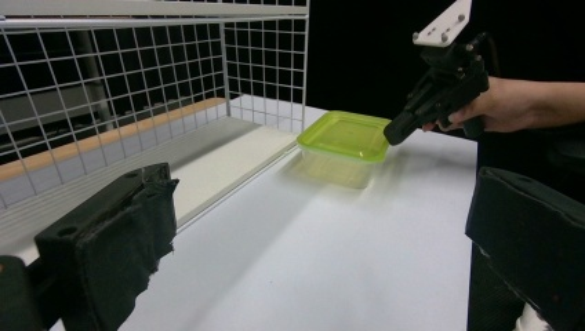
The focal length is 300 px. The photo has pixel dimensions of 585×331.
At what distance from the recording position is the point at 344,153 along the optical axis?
35.0 cm

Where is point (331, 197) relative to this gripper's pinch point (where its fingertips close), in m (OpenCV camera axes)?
(0.037, 0.031, 0.244)

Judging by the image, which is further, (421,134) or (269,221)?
(421,134)

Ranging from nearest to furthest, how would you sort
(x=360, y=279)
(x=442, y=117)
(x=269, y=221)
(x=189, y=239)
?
(x=360, y=279) < (x=189, y=239) < (x=269, y=221) < (x=442, y=117)

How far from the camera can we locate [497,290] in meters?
0.245

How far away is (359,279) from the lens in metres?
0.252

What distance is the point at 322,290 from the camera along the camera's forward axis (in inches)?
9.49

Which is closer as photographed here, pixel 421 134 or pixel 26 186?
pixel 26 186

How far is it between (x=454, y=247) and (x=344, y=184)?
5.63 inches

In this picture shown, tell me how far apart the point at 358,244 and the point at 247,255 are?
0.345 feet

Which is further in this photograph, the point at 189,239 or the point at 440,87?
the point at 440,87

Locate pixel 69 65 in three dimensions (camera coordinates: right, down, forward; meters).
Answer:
(-0.324, -0.146, 0.432)

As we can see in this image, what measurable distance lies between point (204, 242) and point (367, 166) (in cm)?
20.1

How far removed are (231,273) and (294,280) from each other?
5.4 cm

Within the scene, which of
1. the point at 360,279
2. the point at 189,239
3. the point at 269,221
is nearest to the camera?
the point at 360,279

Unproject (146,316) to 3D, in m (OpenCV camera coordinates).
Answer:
(-0.106, 0.109, 0.215)

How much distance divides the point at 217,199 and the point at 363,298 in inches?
7.29

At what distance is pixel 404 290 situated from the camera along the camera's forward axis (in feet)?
0.797

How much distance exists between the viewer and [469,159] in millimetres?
463

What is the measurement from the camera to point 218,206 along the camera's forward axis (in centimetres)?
33.6

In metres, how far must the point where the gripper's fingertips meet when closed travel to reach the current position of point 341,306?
0.155

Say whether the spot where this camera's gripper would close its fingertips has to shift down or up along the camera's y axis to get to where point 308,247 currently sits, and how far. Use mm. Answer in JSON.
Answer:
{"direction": "down", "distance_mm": 70}

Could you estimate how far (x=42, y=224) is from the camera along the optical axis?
27.5 centimetres

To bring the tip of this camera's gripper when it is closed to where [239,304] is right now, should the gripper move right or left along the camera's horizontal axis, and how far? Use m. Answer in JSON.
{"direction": "left", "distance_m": 0.050}

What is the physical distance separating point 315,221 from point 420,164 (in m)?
0.211

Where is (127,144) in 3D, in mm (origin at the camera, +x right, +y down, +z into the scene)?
(-240, -32, 433)

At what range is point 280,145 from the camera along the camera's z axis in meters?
0.447
